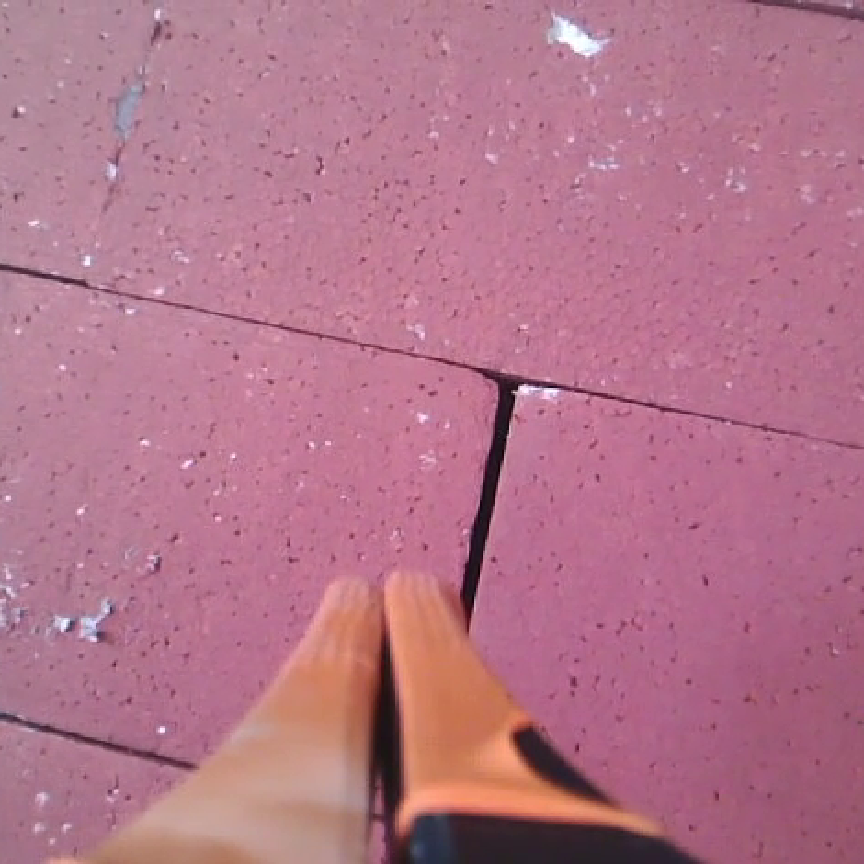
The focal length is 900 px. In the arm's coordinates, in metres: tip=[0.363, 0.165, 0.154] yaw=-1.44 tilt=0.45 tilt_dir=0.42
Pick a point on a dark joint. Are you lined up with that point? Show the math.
Dark joint: pixel (488, 478)
Spot straight below the gripper: (443, 555)
Offset right in the picture ~ 0.012 m
Offset up in the picture ~ 0.021 m
Picture right, in the arm's axes = (cos(yaw), sin(yaw)) = (cos(-1.44), sin(-1.44)) = (0.130, -0.991)
Picture up, in the arm's axes = (-sin(yaw), cos(yaw)) = (0.991, 0.130)
Move = offset right * picture right + offset up * picture up = 0.012 * (0.130, -0.991) + 0.021 * (0.991, 0.130) = (0.022, -0.009) m
New position = tip + move = (0.363, 0.165) + (0.022, -0.009) = (0.385, 0.156) m
Distance to move = sqrt(0.022**2 + (-0.009)**2) = 0.024 m
Lined up (within 0.02 m)? 0.024 >= 0.02, so no
